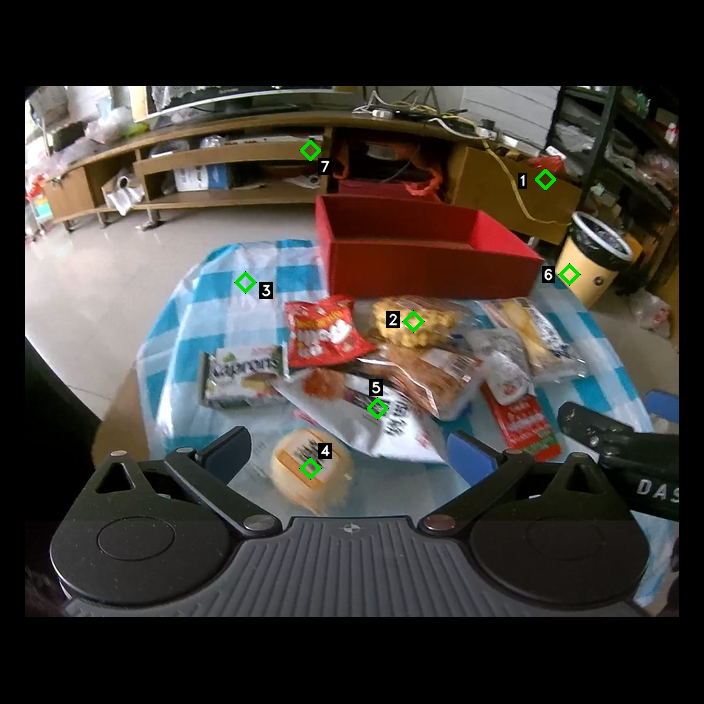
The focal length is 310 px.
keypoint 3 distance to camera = 35.0 cm
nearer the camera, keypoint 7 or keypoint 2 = keypoint 2
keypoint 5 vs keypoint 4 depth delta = 4.3 cm
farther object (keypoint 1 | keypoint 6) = keypoint 6
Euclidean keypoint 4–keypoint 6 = 104.7 cm
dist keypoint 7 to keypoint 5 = 78.7 cm
